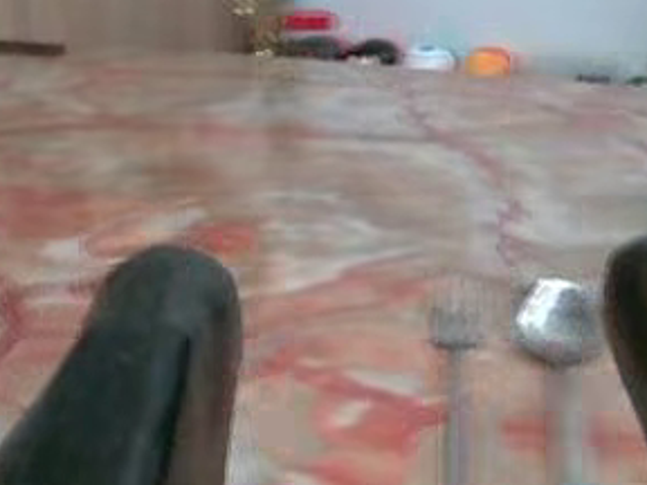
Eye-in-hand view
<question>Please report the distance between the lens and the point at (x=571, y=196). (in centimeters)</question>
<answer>64.8</answer>
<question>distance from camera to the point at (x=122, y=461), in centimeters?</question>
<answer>6.2</answer>
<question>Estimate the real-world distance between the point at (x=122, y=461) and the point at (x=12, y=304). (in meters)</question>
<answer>0.434</answer>
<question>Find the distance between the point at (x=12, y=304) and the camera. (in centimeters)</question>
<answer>46.9</answer>
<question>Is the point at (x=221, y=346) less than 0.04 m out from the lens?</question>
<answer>No.</answer>
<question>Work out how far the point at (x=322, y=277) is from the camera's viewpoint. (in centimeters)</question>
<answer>50.5</answer>
